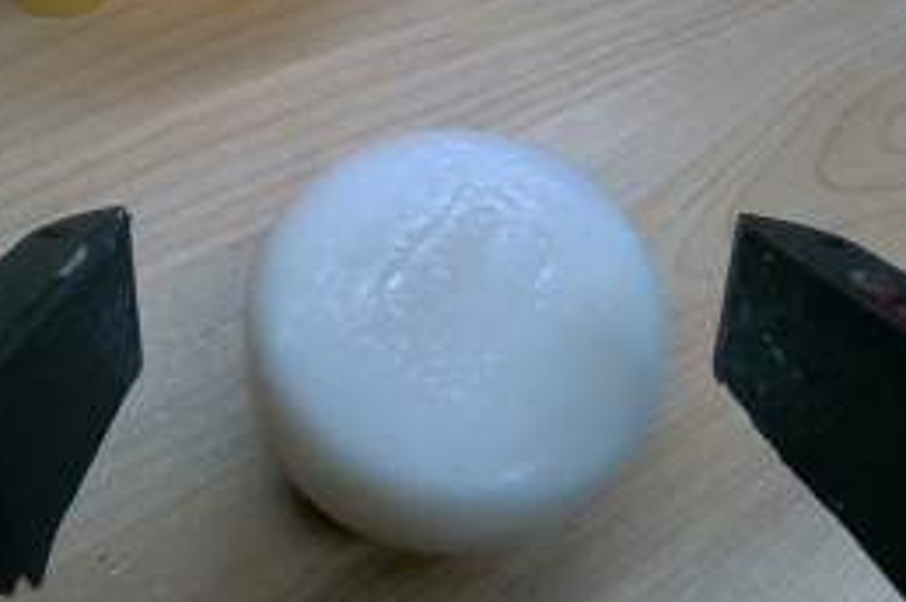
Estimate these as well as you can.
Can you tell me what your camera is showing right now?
A smooth, round white object with a shiny, uneven top sits on a wood-grain surface between two dark gripper jaws, with a bit of something yellow at the top left.
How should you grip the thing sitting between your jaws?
Gently by its sides, since it may be slippery
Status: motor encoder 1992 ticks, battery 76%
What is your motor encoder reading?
1992 ticks
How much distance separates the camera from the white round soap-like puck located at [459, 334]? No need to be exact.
11 cm.
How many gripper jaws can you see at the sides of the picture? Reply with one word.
Two
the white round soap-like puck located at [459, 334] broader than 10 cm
No.
